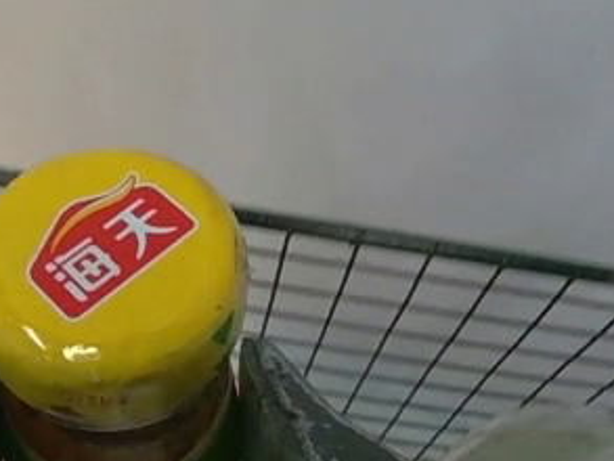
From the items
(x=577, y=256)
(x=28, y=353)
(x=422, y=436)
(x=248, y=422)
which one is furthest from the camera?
(x=422, y=436)

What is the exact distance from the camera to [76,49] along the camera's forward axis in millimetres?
315

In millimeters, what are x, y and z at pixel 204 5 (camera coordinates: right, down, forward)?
(-32, -70, 280)

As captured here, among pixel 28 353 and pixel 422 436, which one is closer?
pixel 28 353

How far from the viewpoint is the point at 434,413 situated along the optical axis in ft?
1.265

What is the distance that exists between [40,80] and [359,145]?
12.5 cm

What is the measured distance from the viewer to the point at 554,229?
30.7 cm

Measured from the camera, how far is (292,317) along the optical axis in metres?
0.360

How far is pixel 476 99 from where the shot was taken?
276mm

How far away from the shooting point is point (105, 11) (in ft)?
0.971

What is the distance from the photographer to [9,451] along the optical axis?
4.36 inches

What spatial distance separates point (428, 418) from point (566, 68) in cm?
18.2

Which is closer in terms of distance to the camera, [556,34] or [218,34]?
[556,34]

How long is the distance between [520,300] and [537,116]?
0.071 metres

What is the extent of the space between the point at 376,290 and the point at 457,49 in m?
0.106

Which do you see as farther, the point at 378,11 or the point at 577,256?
the point at 577,256

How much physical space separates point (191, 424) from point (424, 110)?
0.198 m

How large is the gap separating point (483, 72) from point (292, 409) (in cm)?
18.0

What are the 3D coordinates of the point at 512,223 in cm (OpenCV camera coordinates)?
(6.5, -0.2, 31.1)

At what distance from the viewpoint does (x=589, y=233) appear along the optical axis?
0.303 m

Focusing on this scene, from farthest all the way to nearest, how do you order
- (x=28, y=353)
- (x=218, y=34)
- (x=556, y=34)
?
(x=218, y=34), (x=556, y=34), (x=28, y=353)

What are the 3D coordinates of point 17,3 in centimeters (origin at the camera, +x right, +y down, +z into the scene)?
(-10.1, -8.0, 30.6)

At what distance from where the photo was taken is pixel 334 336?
0.369m
